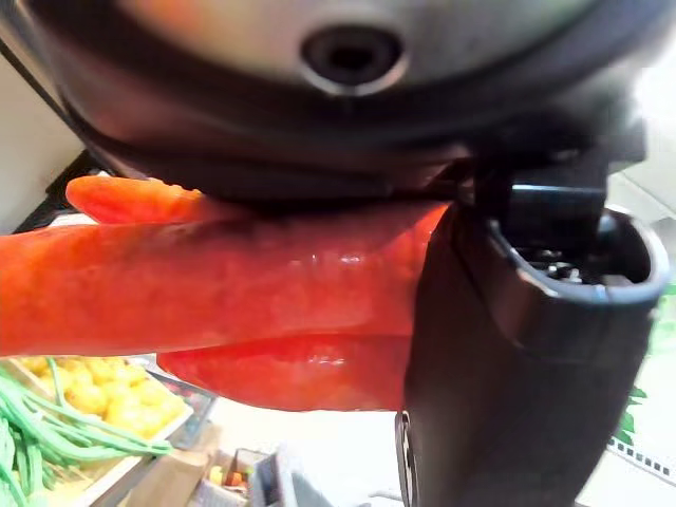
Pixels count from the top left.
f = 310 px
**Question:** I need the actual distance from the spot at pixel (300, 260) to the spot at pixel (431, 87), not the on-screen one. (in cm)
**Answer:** 4.1 centimeters

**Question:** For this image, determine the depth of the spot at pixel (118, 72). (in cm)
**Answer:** 4.2 centimeters

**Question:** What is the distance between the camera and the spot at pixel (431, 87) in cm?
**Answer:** 4.6 centimeters

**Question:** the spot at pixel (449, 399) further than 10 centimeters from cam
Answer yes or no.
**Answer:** no

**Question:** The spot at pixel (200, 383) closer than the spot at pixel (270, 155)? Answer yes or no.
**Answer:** no

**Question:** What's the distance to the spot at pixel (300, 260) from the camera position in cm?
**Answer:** 6.9 centimeters

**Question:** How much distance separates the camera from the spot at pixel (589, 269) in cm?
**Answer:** 5.3 centimeters

